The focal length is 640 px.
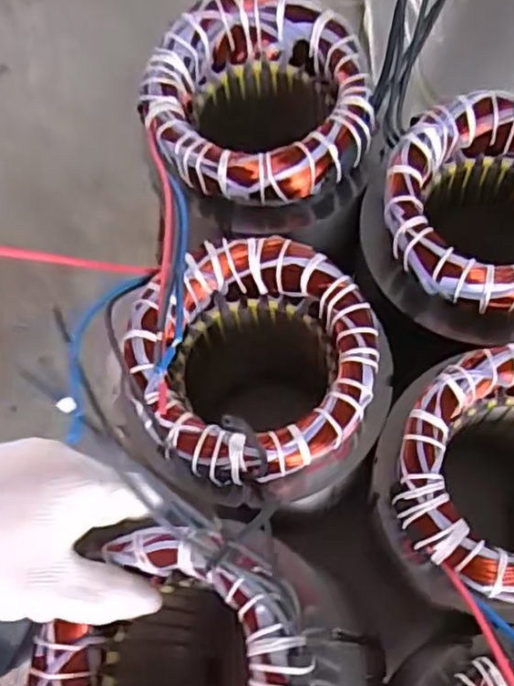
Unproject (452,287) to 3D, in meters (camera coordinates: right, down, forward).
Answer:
(0.110, -0.028, 0.358)

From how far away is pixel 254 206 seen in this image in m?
0.429

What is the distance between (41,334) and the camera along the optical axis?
149.5cm

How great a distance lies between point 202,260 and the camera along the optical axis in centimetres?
37.4

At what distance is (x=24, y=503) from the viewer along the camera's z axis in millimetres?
283

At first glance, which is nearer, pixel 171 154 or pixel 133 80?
pixel 171 154

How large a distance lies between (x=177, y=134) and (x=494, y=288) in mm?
206

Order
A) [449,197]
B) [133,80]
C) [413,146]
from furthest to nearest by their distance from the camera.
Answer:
1. [133,80]
2. [449,197]
3. [413,146]

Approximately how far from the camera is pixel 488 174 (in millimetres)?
429

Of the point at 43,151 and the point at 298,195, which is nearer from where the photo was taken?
the point at 298,195

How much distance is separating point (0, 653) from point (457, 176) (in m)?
0.678

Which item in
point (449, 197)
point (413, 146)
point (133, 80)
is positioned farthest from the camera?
point (133, 80)

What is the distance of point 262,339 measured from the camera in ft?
1.432

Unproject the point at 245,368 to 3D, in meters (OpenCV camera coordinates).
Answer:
(-0.007, 0.022, 0.492)

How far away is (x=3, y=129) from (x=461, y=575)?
1854 mm

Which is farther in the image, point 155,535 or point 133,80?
point 133,80

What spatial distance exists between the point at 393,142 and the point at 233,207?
0.351 feet

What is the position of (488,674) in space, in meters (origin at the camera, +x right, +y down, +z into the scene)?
(0.109, 0.155, 0.268)

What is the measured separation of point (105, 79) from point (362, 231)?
1.581 m

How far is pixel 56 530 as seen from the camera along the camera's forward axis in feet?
0.935

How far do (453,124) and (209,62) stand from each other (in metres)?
0.166

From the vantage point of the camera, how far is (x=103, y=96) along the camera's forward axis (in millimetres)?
1823

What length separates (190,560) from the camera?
11.57 inches
